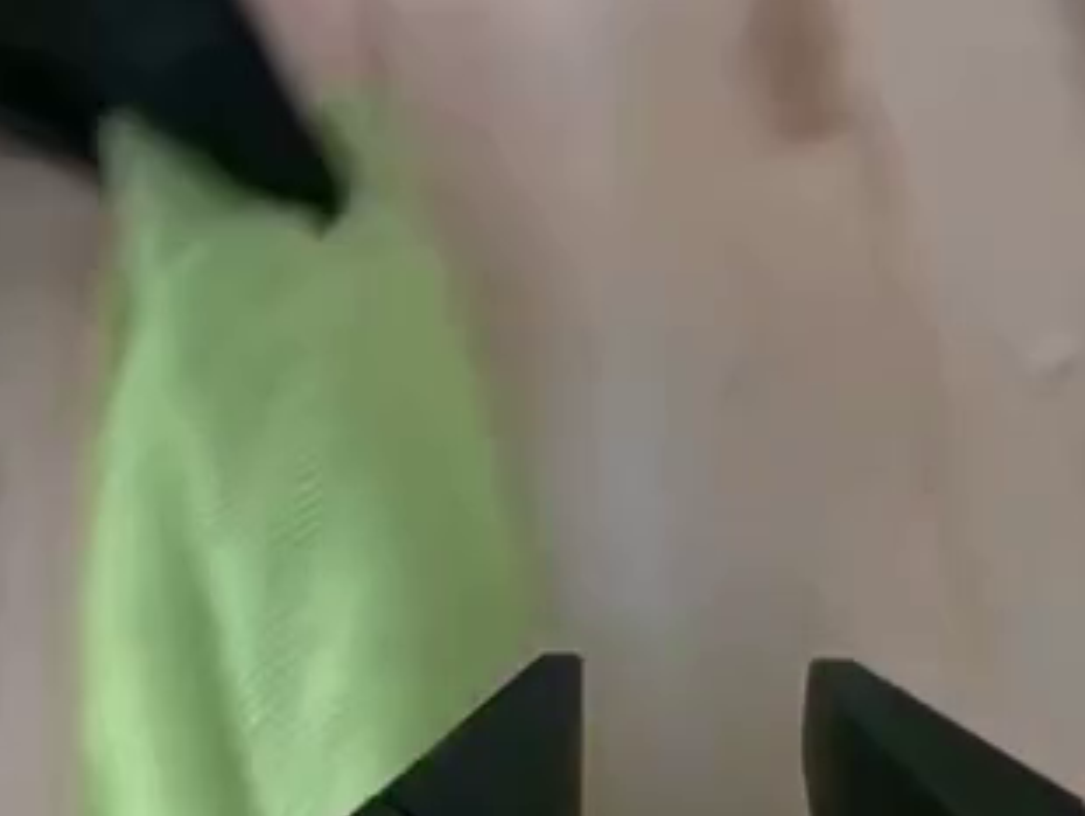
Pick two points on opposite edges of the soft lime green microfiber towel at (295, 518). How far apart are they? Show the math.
Actual size ≈ 7.0 cm
Edges: (96, 518), (523, 518)
Size in the image = 523 - 96 = 427 px
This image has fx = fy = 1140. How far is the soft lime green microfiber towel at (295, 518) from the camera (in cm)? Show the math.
Depth = focal length · actual size / size in the image = 1140 · 7.0 / 427 = 18.7 cm
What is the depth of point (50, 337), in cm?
20.6
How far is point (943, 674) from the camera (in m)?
0.175
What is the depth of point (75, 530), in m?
0.194
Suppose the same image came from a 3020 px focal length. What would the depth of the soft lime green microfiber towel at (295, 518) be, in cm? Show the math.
Depth = focal length · actual size / size in the image = 3020 · 7.0 / 427 = 49.5 cm
